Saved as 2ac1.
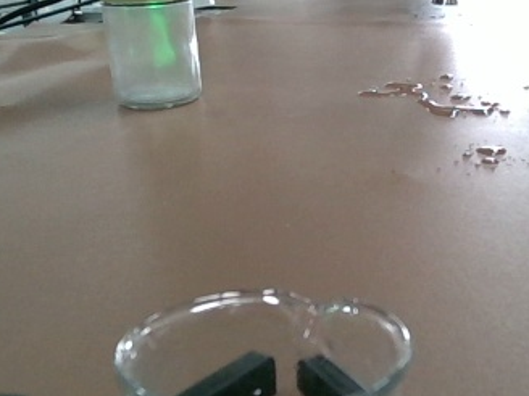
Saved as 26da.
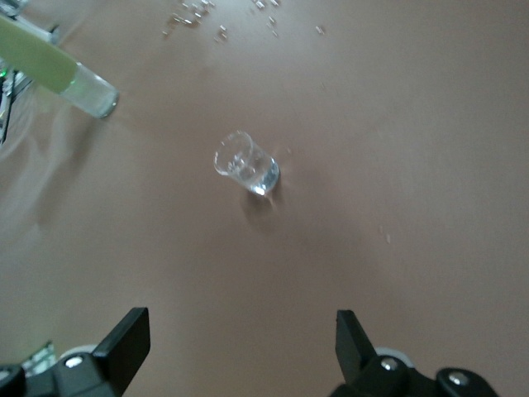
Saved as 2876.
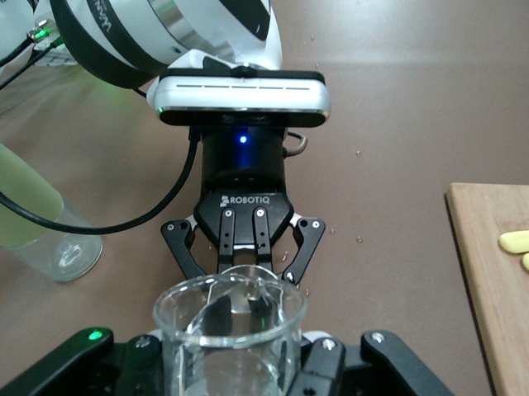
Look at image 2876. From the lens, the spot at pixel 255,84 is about 19.2 cm away.
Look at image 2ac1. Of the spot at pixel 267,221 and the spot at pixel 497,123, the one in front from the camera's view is the spot at pixel 267,221.
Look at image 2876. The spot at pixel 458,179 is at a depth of 39.6 cm.
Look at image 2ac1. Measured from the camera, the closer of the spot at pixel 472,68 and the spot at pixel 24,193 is the spot at pixel 24,193.
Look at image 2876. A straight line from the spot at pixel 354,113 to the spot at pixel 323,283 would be 28.4 cm long.
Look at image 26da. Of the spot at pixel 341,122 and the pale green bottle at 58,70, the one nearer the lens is the spot at pixel 341,122.
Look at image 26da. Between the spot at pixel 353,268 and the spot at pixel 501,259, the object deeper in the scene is the spot at pixel 353,268.
